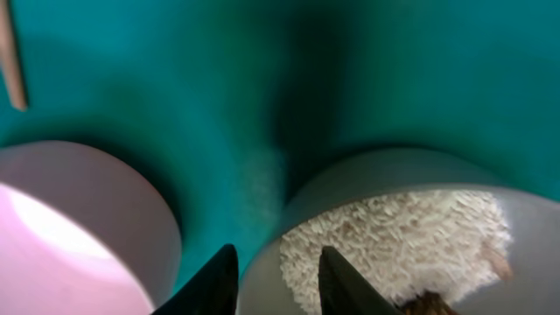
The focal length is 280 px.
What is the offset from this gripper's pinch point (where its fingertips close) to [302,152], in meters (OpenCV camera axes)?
(0.011, -0.036, 0.029)

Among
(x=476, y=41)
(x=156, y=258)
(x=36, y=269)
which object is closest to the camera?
(x=476, y=41)

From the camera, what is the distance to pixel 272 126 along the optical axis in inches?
4.72

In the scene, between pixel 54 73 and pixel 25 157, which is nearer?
pixel 25 157

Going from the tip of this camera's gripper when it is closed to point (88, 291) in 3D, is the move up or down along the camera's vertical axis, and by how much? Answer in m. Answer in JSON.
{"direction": "down", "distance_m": 0.044}

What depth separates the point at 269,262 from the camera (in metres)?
0.124

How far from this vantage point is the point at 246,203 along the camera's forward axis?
0.461 ft

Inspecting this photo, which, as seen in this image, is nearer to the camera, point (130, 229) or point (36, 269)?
point (130, 229)

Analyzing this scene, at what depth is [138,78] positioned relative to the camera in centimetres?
11.9

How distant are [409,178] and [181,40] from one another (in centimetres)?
10.1

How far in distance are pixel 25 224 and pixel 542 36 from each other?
0.805 ft

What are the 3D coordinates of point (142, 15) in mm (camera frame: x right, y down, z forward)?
(-52, -54, 107)

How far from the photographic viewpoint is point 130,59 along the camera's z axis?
11.6cm

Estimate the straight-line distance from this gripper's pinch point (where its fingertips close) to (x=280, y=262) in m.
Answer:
0.036

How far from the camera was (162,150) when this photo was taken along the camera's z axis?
0.134 meters

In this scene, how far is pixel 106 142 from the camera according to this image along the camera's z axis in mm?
137

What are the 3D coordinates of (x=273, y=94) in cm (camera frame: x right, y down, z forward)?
(-0.2, -2.5, 11.3)

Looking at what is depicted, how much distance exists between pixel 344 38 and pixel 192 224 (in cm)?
11.7

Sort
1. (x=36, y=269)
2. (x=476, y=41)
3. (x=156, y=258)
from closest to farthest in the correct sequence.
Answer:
(x=476, y=41), (x=156, y=258), (x=36, y=269)

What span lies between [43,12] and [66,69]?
0.022 m

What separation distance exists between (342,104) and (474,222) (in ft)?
0.248

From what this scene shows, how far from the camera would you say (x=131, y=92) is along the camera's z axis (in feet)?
0.402

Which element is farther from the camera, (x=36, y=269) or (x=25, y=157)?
(x=36, y=269)

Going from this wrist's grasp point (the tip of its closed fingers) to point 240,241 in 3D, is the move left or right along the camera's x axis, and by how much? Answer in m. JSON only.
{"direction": "left", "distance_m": 0.020}

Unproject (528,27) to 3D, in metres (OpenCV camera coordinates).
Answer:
(0.081, -0.042, 0.091)

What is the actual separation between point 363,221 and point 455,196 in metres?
0.038

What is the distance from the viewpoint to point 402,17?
3.74 inches
